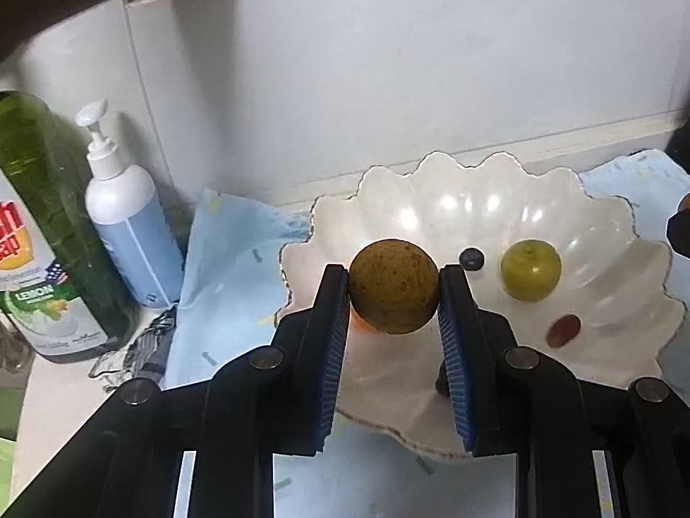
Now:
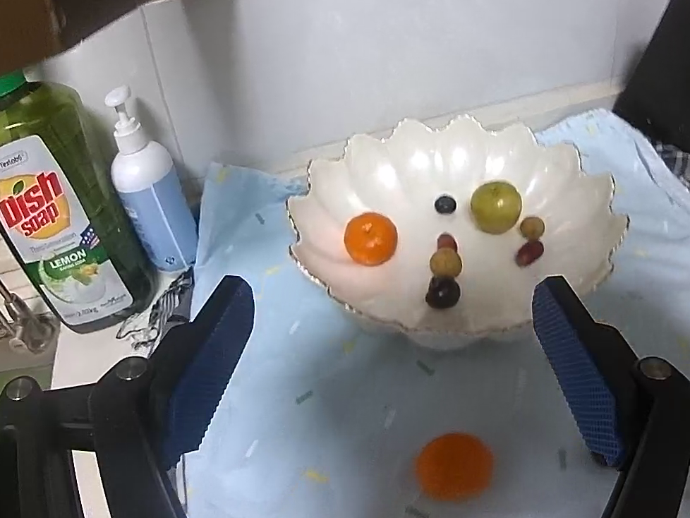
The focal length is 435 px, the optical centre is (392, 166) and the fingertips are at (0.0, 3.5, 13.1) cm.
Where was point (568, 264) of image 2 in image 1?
[607, 349]
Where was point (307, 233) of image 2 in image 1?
[302, 292]
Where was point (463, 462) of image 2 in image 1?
out of view
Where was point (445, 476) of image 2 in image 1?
out of view
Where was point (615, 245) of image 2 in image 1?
[669, 339]
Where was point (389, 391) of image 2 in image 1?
[377, 490]
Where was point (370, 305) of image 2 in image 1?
[366, 384]
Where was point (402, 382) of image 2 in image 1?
[395, 481]
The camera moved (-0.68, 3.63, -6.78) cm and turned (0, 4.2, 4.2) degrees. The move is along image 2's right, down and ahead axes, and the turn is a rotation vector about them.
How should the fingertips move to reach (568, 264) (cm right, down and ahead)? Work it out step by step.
In image 1: (607, 349)
Lens distortion: too large to triangulate
Depth by eye ≈ 34.0 cm
Right of the camera ≈ 14.9 cm
Down from the camera ≈ 8.3 cm
Offset = (right, down, depth) - fingertips = (14.9, 8.3, 34.0) - (0.0, 3.5, 13.1) = (14.9, 4.8, 20.9) cm
Is that point where the fingertips would close? no
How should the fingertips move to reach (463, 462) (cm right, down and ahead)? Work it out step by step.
In image 1: out of view, so can't triangulate
Depth by eye ≈ 20.2 cm
Right of the camera ≈ 4.0 cm
Down from the camera ≈ 16.7 cm
Offset = (right, down, depth) - fingertips = (4.0, 16.7, 20.2) - (0.0, 3.5, 13.1) = (4.0, 13.2, 7.1) cm
Is that point where the fingertips would close? no
